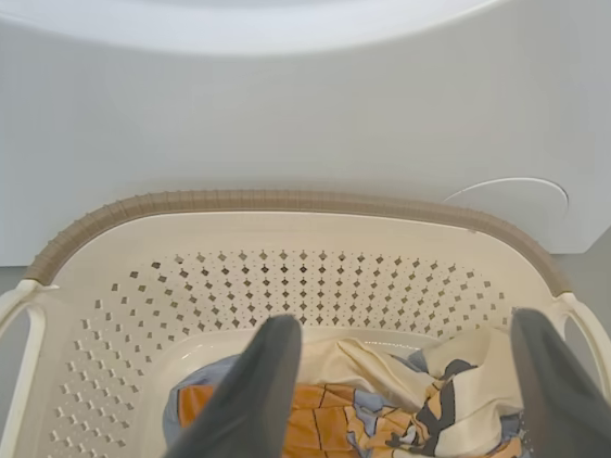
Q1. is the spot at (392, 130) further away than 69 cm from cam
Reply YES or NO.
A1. NO.

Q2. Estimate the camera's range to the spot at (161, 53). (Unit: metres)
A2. Approx. 0.233 m.

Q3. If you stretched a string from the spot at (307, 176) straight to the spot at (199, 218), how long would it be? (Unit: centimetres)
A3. Approx. 6.2 cm.

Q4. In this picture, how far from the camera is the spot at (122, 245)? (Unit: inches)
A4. Approx. 11.8 in.

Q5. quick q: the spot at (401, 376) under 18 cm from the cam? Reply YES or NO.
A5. NO.

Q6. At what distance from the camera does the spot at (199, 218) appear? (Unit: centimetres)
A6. Approx. 30.5 cm.

